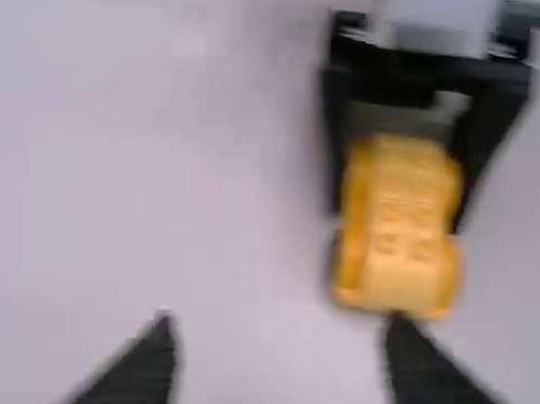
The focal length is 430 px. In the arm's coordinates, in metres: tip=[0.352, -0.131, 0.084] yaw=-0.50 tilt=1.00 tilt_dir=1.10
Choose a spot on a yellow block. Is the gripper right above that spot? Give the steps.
Yellow block: pixel (398, 258)
Going straight down, the gripper lands at: (285, 392)
Offset right in the picture ≈ 0.052 m
Offset up in the picture ≈ 0.050 m
Picture right, in the arm's axes = (cos(yaw), sin(yaw)) = (cos(-0.50), sin(-0.50)) = (0.878, -0.479)
Picture up, in the arm's axes = (-sin(yaw), cos(yaw)) = (0.479, 0.878)
Move = offset right * picture right + offset up * picture up = 0.052 * (0.878, -0.479) + 0.050 * (0.479, 0.878) = (0.070, 0.019) m
New position = tip + move = (0.352, -0.131) + (0.070, 0.019) = (0.422, -0.112) m
Length of the move = sqrt(0.070^2 + 0.019^2) = 0.073 m
Lined up (within 0.02 m)? 0.073 >= 0.02, so no
